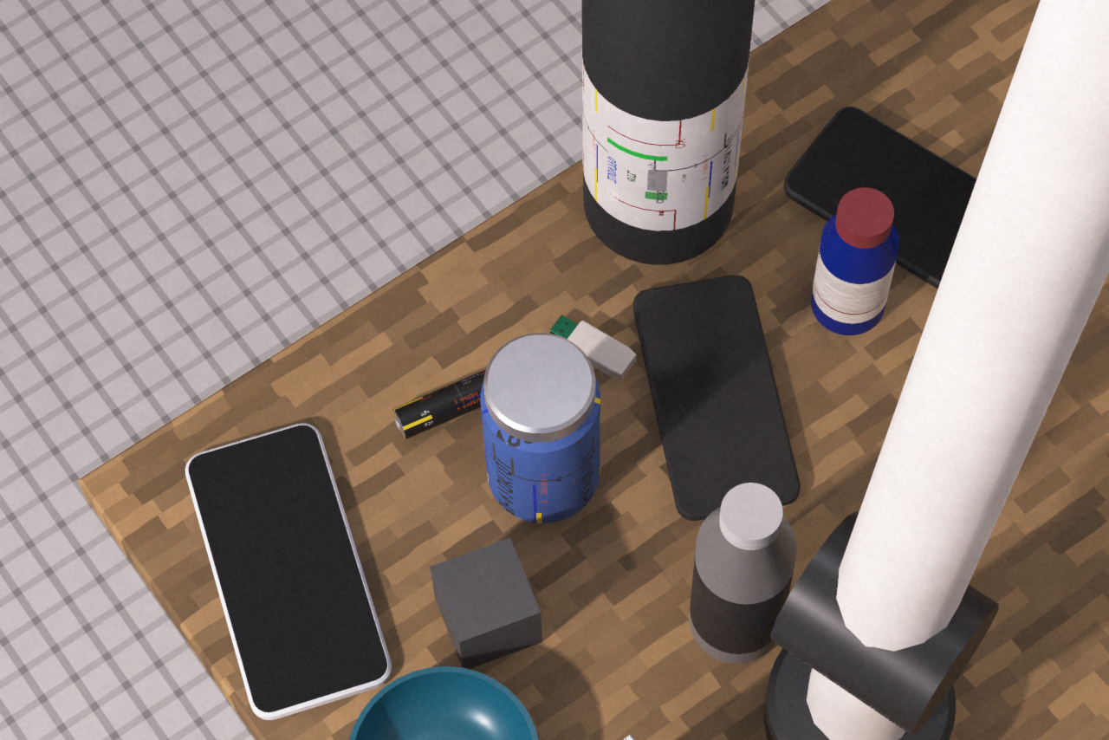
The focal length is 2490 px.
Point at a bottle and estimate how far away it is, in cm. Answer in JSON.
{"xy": [855, 263], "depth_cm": 133.8}
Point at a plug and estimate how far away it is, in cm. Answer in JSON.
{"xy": [597, 347], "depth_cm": 139.5}
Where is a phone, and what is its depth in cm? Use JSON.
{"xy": [714, 392], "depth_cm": 138.3}
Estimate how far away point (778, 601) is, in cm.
125.8
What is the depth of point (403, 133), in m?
2.552
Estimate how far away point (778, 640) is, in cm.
117.4
